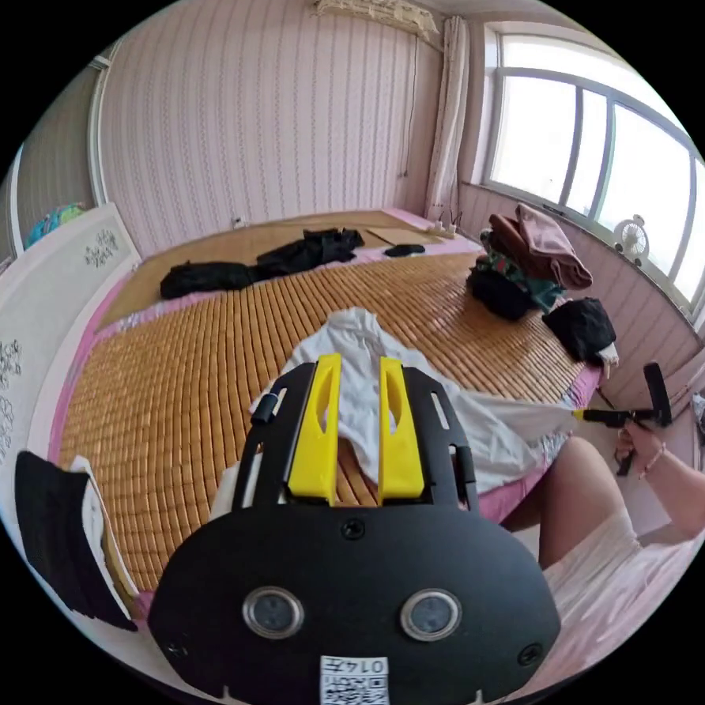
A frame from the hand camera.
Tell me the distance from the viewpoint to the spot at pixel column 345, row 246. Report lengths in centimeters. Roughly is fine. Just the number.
106

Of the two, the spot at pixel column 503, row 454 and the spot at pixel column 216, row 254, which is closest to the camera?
spot at pixel column 503, row 454

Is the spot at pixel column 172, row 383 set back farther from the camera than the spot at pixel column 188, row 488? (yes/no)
Yes.

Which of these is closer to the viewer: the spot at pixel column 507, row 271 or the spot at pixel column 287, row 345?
spot at pixel column 287, row 345

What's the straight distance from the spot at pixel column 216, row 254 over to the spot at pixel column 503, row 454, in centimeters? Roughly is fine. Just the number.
162

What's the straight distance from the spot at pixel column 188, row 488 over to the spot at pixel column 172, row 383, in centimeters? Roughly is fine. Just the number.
30

